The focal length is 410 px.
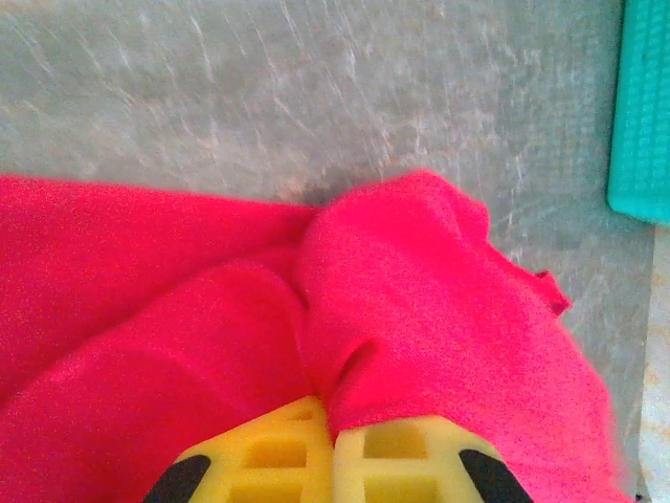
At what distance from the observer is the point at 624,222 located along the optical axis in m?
0.459

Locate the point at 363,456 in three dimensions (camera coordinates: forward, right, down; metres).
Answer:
(0.063, 0.005, 0.031)

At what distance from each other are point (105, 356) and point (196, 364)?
0.027m

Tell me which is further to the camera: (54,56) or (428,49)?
(428,49)

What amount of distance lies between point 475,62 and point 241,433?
0.923ft

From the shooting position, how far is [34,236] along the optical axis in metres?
0.127

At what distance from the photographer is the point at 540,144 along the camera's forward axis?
1.095 ft

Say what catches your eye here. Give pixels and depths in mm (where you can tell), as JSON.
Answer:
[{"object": "t-shirt", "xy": [419, 272]}, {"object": "basket", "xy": [641, 105], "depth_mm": 391}]

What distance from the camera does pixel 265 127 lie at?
18.3 cm

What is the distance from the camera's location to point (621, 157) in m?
0.405

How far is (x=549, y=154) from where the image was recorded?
13.52 inches

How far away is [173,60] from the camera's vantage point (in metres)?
0.158

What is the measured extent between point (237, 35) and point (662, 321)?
2.185ft

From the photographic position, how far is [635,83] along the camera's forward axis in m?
0.397

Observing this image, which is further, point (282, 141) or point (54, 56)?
point (282, 141)

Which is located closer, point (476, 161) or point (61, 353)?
point (61, 353)

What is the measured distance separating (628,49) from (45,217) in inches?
20.11

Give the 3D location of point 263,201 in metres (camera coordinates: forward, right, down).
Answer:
(0.185, -0.030, -0.023)
